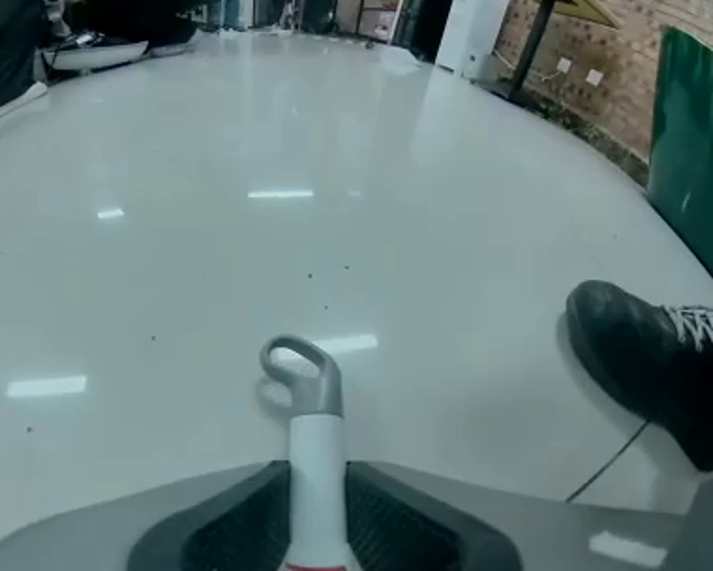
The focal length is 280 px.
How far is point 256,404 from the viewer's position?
12.3 centimetres

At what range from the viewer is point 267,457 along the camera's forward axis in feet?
0.376

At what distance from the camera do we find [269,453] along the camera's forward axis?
11.5 centimetres

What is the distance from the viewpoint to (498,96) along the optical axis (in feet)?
4.703

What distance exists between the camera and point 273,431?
11.7 cm
